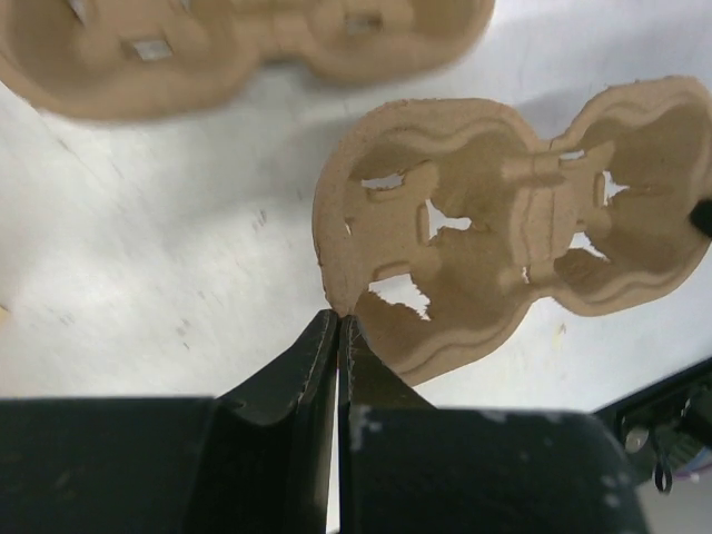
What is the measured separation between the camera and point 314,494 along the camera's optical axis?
0.239 ft

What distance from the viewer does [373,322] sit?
0.193m

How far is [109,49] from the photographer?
192 mm

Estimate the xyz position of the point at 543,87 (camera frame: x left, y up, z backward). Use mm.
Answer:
(-124, 121, -285)

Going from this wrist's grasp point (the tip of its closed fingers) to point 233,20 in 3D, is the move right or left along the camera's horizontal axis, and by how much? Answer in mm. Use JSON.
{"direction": "left", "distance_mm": 44}

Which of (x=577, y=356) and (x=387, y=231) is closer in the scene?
(x=387, y=231)

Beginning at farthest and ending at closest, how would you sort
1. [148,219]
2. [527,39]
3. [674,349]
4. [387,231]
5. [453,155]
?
[674,349] > [527,39] > [148,219] > [387,231] > [453,155]

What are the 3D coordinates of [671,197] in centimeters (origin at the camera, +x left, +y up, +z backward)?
(-16.1, 3.8, -21.9)

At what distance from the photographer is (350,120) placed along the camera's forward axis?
0.252 meters

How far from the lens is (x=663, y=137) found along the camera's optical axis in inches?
8.34

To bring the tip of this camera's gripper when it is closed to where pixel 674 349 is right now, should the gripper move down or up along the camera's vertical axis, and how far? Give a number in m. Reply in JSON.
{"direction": "down", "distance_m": 0.059}

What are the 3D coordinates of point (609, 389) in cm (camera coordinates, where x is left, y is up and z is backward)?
(-24.2, -11.2, -41.1)

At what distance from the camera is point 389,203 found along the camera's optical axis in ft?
0.615

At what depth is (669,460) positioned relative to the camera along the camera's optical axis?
449mm

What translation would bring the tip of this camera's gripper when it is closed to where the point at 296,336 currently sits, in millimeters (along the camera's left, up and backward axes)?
(32, -25, -135)

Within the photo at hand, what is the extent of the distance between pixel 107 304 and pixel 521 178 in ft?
0.727

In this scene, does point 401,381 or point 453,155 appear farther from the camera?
point 453,155

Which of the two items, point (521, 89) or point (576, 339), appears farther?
point (576, 339)

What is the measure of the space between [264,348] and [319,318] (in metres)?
0.158

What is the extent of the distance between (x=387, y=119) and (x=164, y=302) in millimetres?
177

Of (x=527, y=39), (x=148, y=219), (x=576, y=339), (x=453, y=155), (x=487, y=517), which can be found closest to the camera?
(x=487, y=517)

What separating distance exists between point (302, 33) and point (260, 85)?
0.053 metres

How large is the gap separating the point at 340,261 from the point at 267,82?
13.6 centimetres

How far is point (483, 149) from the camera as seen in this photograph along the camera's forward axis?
0.167 meters

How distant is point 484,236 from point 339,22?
0.432ft

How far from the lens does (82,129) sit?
211 millimetres

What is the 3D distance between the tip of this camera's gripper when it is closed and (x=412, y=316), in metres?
0.060
